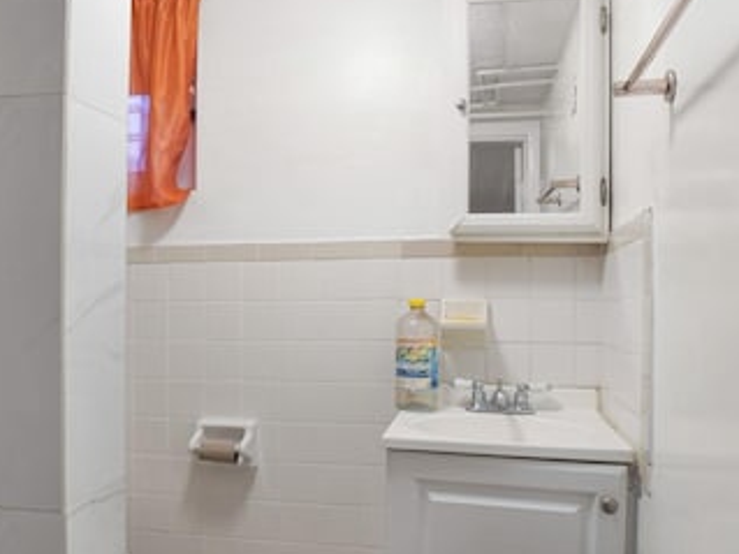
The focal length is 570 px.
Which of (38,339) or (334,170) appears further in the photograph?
(334,170)

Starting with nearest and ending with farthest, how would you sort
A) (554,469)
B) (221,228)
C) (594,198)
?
(554,469), (594,198), (221,228)

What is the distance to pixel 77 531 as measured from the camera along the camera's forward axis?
2.29ft

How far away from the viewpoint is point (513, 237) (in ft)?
5.56

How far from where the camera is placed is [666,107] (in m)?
1.10

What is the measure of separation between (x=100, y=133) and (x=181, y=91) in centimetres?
123

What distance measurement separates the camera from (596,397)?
1716 mm

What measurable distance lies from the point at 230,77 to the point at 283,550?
1576mm

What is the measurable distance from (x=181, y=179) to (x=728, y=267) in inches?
64.6

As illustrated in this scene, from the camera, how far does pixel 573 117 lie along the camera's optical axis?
5.50 feet

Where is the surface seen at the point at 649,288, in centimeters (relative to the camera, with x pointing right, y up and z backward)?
(56, -3, -117)

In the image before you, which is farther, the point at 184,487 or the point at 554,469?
the point at 184,487

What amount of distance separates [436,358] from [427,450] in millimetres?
433

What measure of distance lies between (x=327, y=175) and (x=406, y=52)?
0.46m

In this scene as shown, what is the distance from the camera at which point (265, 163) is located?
6.28 ft

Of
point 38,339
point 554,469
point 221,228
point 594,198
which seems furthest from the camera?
point 221,228

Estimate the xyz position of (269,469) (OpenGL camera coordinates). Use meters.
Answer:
(-0.33, -0.64, -1.83)

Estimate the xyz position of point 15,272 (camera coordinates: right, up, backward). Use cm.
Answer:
(-45, 0, -70)

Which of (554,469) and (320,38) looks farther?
(320,38)

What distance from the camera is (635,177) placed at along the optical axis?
1.34 m

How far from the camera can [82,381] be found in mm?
717

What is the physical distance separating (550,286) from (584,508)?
2.35ft

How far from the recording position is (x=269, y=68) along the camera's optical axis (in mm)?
1929
